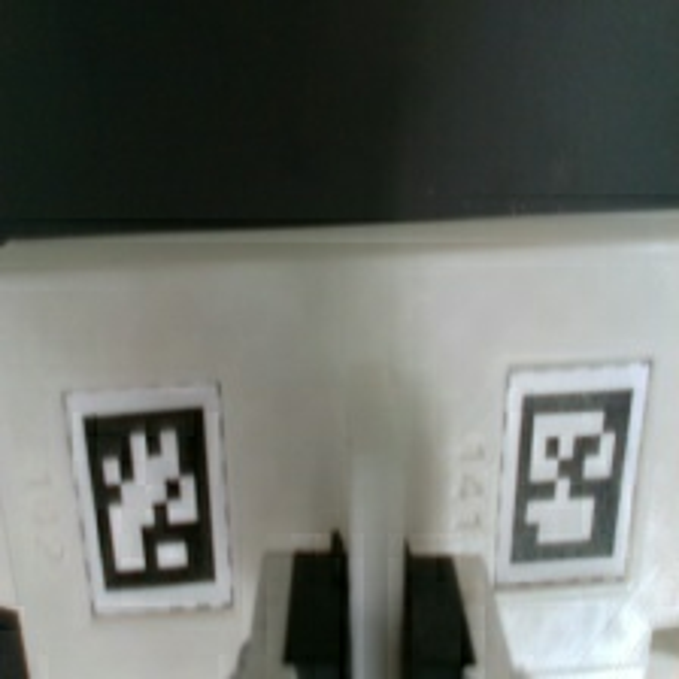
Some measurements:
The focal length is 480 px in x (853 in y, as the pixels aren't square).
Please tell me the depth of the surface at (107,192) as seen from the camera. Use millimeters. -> About 143 millimeters.
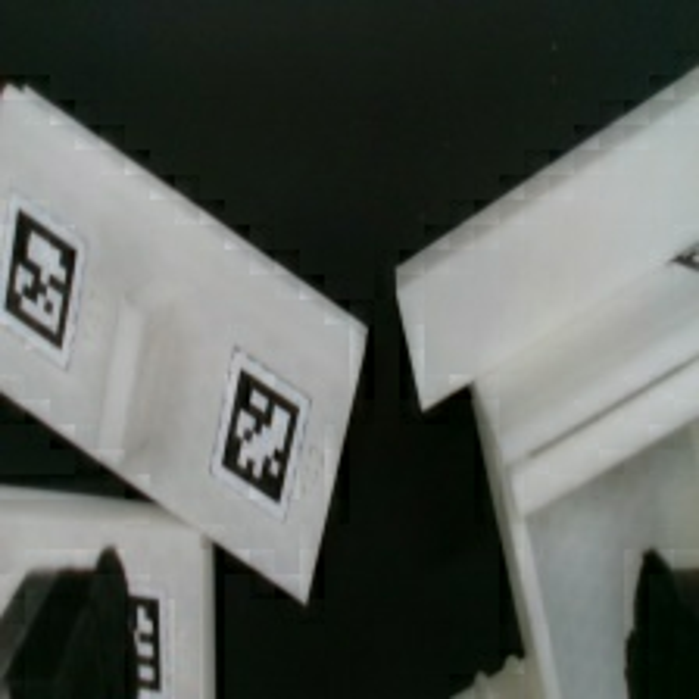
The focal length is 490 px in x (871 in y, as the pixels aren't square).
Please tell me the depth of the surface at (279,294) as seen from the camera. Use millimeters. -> About 151 millimeters.
